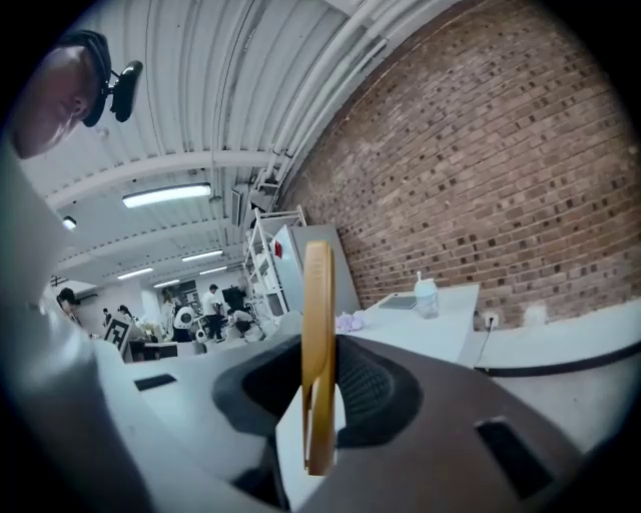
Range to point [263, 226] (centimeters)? 186
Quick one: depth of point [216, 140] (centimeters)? 137
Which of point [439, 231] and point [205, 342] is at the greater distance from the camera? point [205, 342]
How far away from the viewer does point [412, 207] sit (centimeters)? 96
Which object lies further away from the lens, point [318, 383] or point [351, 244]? point [351, 244]
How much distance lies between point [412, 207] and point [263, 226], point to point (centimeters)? 166
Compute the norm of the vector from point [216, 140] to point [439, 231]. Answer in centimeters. 249
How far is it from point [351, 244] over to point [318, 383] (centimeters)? 150
